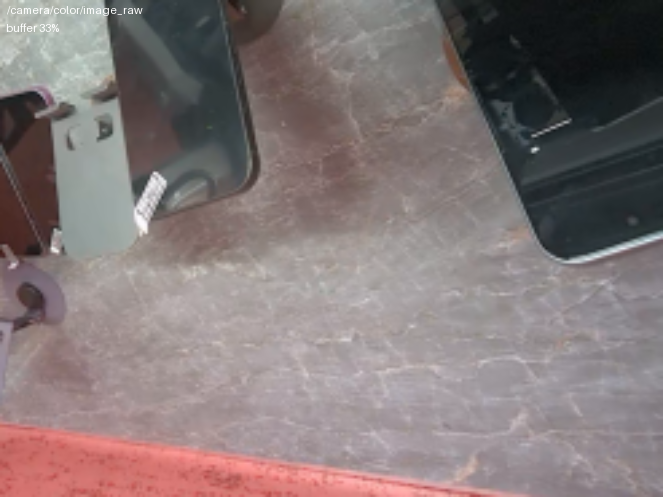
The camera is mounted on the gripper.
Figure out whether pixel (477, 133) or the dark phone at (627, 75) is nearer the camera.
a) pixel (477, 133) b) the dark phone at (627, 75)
b
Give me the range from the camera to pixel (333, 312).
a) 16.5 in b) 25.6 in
a
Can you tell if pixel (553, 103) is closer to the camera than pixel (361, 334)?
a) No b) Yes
b
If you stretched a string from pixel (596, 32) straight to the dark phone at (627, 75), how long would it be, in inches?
0.8 in
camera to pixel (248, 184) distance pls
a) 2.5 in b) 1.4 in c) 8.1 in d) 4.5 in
c
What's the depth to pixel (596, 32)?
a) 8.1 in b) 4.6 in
a
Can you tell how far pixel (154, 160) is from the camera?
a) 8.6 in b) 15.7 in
a
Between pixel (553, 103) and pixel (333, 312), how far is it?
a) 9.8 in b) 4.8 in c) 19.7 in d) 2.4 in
a
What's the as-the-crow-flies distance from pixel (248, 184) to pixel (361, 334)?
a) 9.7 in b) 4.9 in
a
